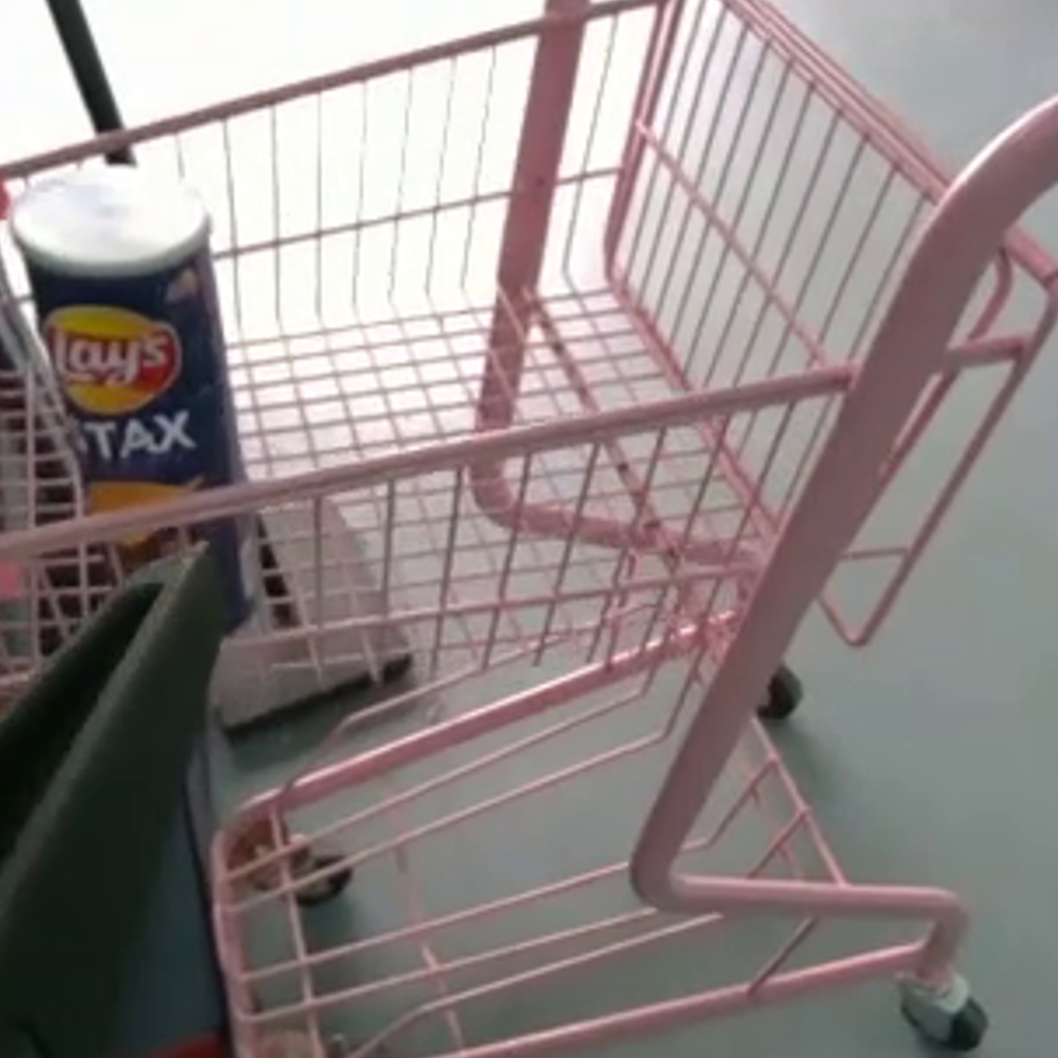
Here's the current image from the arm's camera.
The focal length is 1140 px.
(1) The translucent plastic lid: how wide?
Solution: Roughly 65 millimeters.
